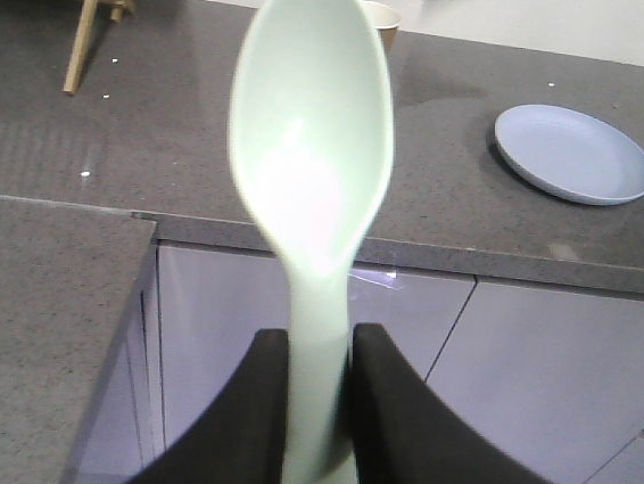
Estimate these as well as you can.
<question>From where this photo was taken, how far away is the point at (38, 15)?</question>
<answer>approx. 89.5 cm</answer>
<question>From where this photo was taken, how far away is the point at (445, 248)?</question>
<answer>approx. 65.8 cm</answer>
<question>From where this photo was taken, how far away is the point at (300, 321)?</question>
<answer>approx. 11.5 cm</answer>
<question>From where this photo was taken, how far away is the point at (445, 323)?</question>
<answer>approx. 76.6 cm</answer>
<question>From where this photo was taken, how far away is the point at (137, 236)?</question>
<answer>approx. 59.7 cm</answer>
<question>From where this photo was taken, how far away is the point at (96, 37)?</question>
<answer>approx. 87.6 cm</answer>
